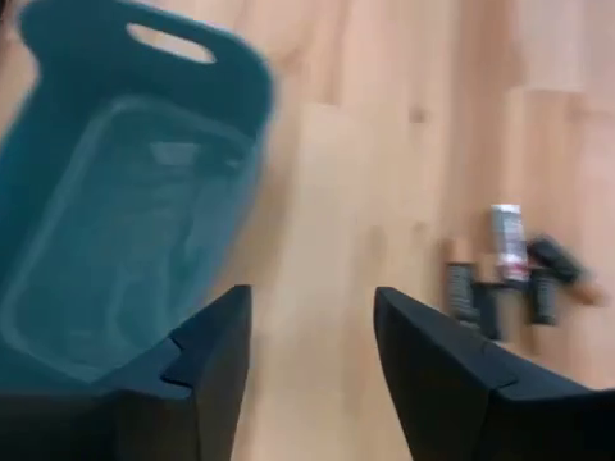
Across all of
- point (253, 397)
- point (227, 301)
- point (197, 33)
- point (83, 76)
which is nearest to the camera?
point (227, 301)

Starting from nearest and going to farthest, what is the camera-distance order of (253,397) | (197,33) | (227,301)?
(227,301)
(197,33)
(253,397)

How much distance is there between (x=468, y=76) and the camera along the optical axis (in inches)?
10.96

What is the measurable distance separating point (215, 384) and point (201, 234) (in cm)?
19.1

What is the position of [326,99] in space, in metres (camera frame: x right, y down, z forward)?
(0.012, -0.086, 0.273)

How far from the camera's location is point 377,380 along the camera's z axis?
23.5 centimetres

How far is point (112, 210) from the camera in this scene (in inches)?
9.93

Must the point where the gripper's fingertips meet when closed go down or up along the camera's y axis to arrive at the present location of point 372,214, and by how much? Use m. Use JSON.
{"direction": "up", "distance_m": 0.030}

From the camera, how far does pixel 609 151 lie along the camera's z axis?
26.8cm

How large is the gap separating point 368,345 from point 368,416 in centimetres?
3.9

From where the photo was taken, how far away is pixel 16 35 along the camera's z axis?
0.281m

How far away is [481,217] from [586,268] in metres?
0.066

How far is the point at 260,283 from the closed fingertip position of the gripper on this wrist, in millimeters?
140

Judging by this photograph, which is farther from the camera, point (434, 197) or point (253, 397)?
point (434, 197)

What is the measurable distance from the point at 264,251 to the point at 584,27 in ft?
0.849

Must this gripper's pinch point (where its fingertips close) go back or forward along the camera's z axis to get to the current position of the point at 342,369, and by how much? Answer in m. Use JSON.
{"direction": "forward", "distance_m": 0.126}

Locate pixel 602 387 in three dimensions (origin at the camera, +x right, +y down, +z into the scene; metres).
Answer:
(0.162, 0.087, 0.237)

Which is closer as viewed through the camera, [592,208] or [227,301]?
[227,301]

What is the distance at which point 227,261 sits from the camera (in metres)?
0.249

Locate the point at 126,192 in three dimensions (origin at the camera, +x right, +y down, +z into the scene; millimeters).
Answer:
(-115, -24, 255)

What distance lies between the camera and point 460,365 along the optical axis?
6.7 centimetres

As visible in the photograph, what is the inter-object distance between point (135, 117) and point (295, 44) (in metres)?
0.118

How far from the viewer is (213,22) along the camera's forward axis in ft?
0.938

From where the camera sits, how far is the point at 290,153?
26.5cm

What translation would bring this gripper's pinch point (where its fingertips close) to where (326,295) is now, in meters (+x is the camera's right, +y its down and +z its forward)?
(0.008, 0.018, 0.136)

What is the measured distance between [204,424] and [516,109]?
280mm

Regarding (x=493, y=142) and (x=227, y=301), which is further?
(x=493, y=142)
